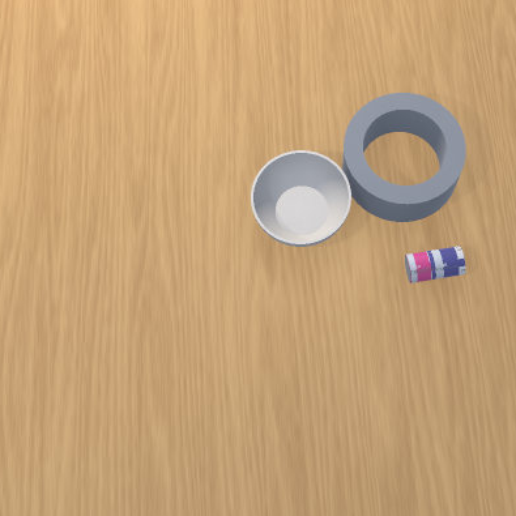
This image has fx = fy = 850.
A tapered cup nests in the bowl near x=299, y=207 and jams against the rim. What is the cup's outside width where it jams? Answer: roughly 3.4 inches
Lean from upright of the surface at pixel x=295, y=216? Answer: roughly 90°
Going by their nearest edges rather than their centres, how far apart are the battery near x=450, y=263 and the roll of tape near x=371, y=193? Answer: roughly 1.4 inches
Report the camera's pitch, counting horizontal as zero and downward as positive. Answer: roughly 72°
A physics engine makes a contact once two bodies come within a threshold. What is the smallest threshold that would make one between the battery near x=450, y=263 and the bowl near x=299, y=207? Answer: roughly 2.5 inches
